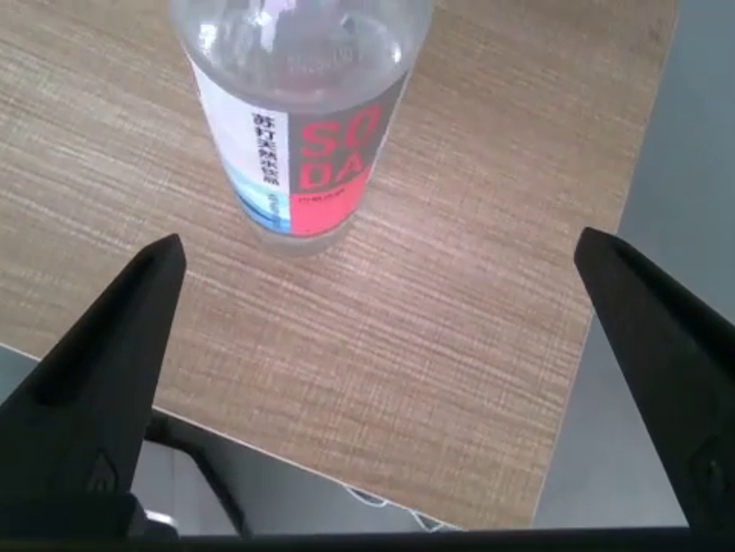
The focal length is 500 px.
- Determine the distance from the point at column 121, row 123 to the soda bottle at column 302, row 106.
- approximately 191 mm
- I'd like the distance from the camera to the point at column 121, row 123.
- approximately 252 mm
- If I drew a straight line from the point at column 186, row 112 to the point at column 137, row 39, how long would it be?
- approximately 51 mm
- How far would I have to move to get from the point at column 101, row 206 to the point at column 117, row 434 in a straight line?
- approximately 193 mm
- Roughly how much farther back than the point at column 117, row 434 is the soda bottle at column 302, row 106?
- approximately 22 mm
